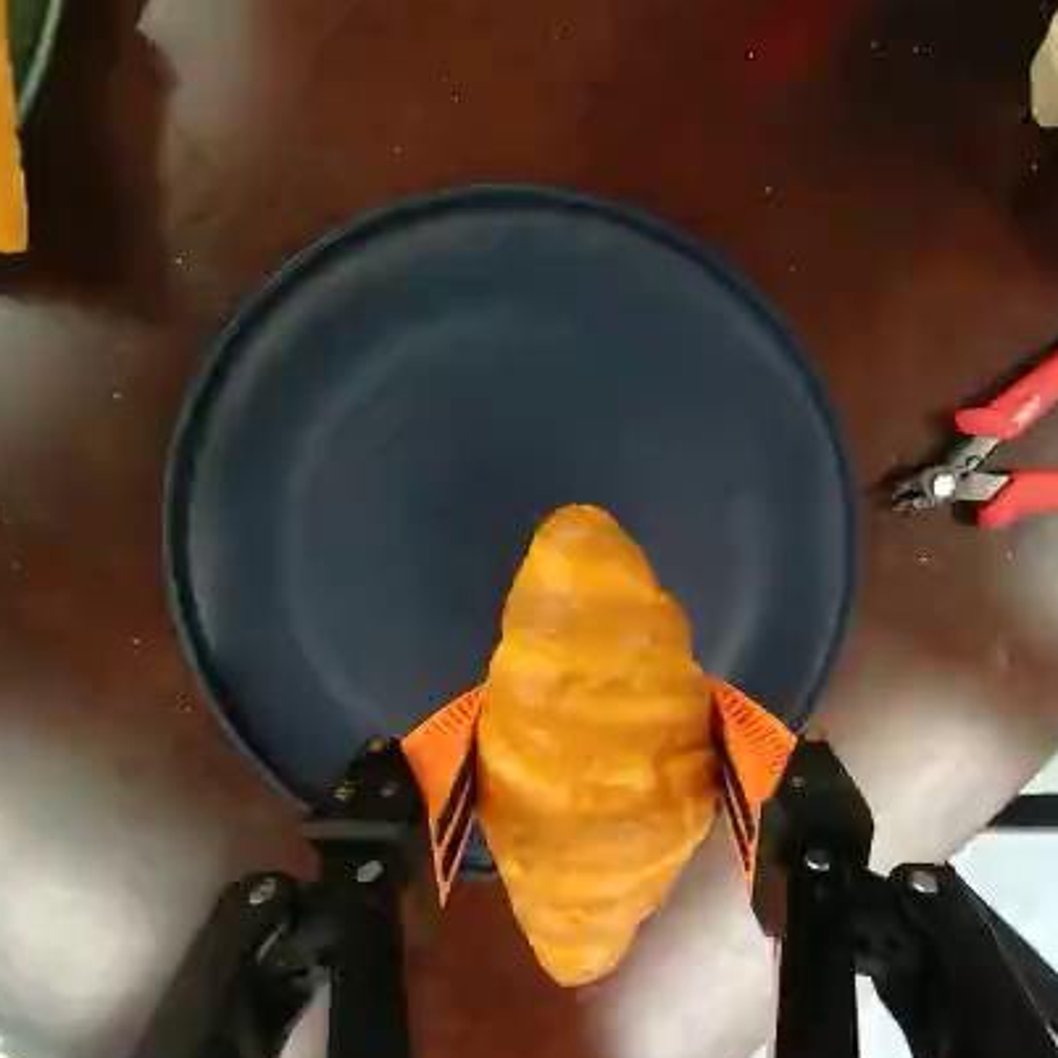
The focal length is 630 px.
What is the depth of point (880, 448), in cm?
25.5
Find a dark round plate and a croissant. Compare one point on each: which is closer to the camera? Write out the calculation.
Dark round plate: at (480, 361), depth: about 24.0 cm
Croissant: at (596, 764), depth: about 15.2 cm
Depths: 15.2 < 24.0
Closer to the camera: croissant
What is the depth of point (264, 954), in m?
0.11
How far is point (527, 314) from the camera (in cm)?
23.5
